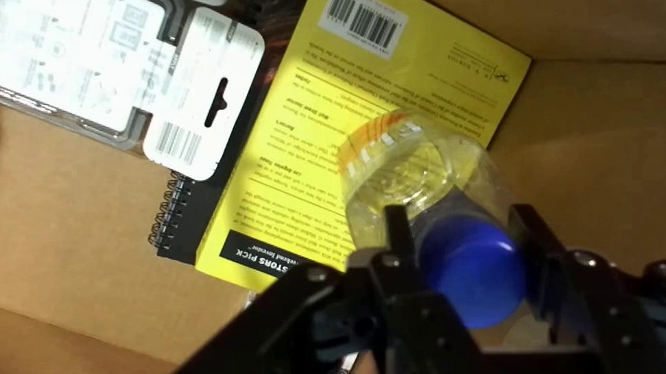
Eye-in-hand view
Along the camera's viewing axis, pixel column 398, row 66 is 30 cm out.
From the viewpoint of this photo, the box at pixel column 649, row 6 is 15 cm away.
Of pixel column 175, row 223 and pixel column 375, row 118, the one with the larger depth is pixel column 175, row 223.
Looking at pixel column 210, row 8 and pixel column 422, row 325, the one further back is pixel column 210, row 8.
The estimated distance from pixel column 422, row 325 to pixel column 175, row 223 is 28 cm.
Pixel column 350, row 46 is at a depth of 29 cm.
